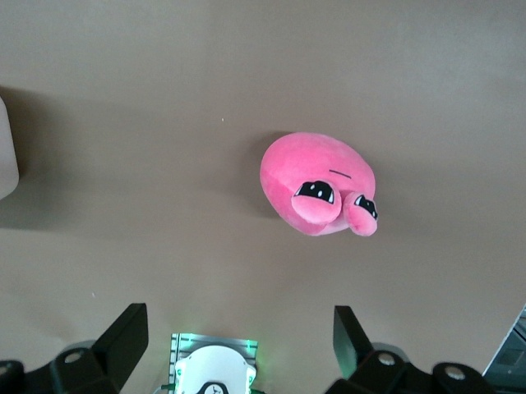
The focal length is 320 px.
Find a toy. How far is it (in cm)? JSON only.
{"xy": [316, 180], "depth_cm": 42.8}
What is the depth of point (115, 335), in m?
0.121
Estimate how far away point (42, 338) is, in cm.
69.7
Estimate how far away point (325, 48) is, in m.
0.501
